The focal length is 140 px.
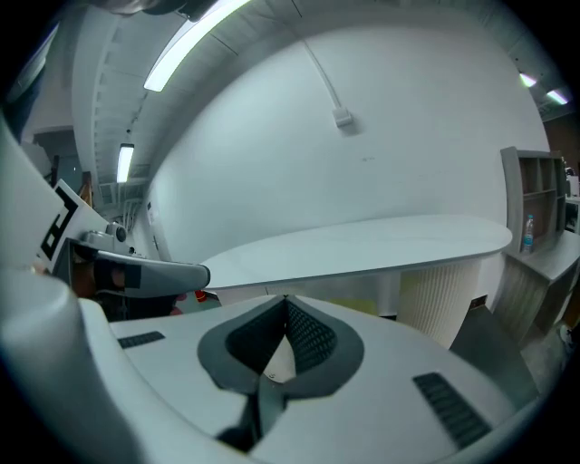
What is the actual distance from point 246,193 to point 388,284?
3.781 feet

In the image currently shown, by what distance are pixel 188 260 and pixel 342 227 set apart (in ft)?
7.108

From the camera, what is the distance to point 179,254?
190.0 cm

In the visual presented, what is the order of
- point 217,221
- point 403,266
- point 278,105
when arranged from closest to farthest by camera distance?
point 403,266
point 278,105
point 217,221

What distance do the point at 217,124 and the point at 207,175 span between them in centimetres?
50.6

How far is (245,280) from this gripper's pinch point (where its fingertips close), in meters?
0.319

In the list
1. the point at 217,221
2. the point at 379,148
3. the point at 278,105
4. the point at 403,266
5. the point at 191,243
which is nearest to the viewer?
the point at 403,266

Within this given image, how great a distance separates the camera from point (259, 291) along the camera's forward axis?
18.05 inches

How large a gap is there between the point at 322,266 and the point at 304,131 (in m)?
0.823

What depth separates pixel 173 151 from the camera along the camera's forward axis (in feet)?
4.748

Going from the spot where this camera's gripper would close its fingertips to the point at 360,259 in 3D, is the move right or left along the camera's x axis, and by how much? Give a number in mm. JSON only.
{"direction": "right", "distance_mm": 196}

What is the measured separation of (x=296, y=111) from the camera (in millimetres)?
739

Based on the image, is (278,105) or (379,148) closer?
(379,148)

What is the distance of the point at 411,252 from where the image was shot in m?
0.272

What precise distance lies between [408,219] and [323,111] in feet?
2.585

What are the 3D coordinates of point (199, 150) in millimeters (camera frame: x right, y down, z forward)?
(-940, -840, 1194)

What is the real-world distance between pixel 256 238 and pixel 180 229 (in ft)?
4.666

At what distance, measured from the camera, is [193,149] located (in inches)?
48.75

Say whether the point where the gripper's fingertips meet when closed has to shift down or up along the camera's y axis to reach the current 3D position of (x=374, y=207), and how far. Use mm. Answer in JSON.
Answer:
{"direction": "up", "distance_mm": 181}

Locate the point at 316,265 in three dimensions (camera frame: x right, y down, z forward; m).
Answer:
(0.079, 0.100, 0.365)

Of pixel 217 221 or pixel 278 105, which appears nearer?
pixel 278 105

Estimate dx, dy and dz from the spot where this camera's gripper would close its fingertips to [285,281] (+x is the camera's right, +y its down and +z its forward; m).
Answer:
(0.001, 0.083, 0.238)

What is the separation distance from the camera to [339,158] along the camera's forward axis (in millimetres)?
717

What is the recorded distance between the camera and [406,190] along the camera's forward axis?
1.971 feet

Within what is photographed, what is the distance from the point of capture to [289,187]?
2.910 feet

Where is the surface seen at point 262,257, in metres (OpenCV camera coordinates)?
(-0.107, 0.117, 0.556)

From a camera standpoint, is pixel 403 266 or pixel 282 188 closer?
pixel 403 266
